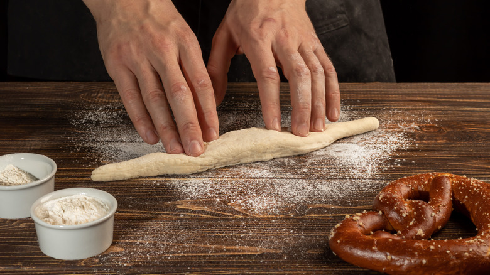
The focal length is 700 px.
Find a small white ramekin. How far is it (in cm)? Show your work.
Position in the image: (77, 233)
Opposite edges: (38, 239), (113, 218)
Span in pixels = sqrt((113 - 38)^2 + (239 - 218)^2) = 78 px
True span: about 7.7 cm
Depth = focal length * true span / span in pixels = 700 * 7.7 / 78 = 69.1 cm
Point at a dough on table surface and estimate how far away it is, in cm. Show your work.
Position in the image: (232, 152)
Opposite edges: (92, 177), (378, 124)
Span in pixels = sqrt((378 - 92)^2 + (177 - 124)^2) = 291 px
True span: about 36.0 cm
Depth = focal length * true span / span in pixels = 700 * 36.0 / 291 = 86.6 cm
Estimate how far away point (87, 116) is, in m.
1.005
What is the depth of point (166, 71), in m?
0.854
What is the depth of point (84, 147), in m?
0.911
